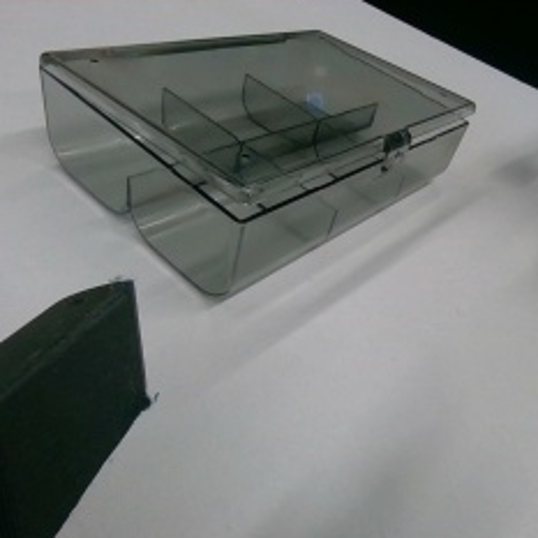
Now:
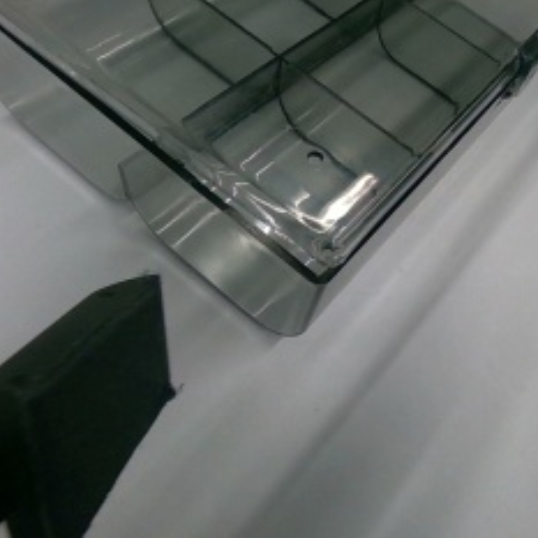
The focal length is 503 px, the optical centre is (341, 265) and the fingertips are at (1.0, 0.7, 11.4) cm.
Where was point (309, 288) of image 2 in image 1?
[234, 227]
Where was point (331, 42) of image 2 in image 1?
[281, 146]
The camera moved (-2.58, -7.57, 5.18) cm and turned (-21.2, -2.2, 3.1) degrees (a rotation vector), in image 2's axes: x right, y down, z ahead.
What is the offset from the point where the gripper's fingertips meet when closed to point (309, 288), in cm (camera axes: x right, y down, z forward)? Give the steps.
Match in image 1: (234, 227)
Lens distortion: small
Without the rotation = (234, 227) rotated by (21.2, 2.2, -3.1) degrees = (237, 32)
Disparity in y = 32 - 288 = -256 px
Pixels from centre = 32 - 265 = -233 px
Depth = (focal length × move down - pixels from centre × move ahead) / disparity = (503 × (-7.57) - (-233) × 5.18) / (-256) = (-3807.71 - (-1206.94)) / (-256) = -2600.77 / (-256) = 10.2 cm
Right of the camera = (x - centre x) × depth / focal length = (309 - 341) × 10.2 / 503 = -0.6 cm
Down from the camera = (y - centre y) × depth / focal length = (288 - 265) × 10.2 / 503 = 0.5 cm
From the fingertips = (right, down, depth) - fingertips = (-0.6, 0.5, 10.2) - (1.0, 0.7, 11.4) = (-1.6, -0.2, -1.2) cm
Between the fingers? yes
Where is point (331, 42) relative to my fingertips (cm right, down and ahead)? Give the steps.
Match in image 1: (281, 146)
Lens distortion: small
Without the rotation = (281, 146) rotated by (21.2, 2.2, -3.1) degrees = (279, -76)
Disparity in y = -76 - 42 = -118 px
Pixels from centre = -76 - 265 = -341 px
Depth = (focal length × move down - pixels from centre × move ahead) / disparity = (503 × (-7.57) - (-341) × 5.18) / (-118) = (-3807.71 - (-1766.38)) / (-118) = -2041.33 / (-118) = 17.3 cm
Right of the camera = (x - centre x) × depth / focal length = (331 - 341) × 17.3 / 503 = -0.3 cm
Down from the camera = (y - centre y) × depth / focal length = (42 - 265) × 17.3 / 503 = -7.7 cm
From the fingertips = (right, down, depth) - fingertips = (-0.3, -7.7, 17.3) - (1.0, 0.7, 11.4) = (-1.3, -8.4, 5.9) cm
Between the fingers? no
